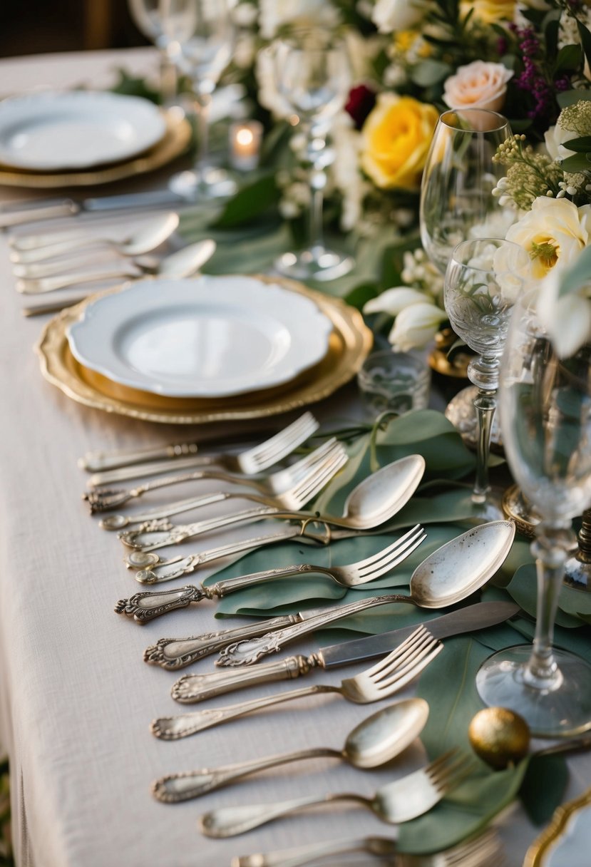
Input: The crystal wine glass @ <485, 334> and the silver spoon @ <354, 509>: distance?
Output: approx 15.9 cm
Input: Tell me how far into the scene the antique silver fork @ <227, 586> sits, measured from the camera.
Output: That's 93.8 cm.
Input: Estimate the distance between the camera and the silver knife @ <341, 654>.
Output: Its depth is about 88.3 cm.
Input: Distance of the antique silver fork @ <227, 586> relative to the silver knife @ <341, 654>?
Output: It comes to 9.8 cm.
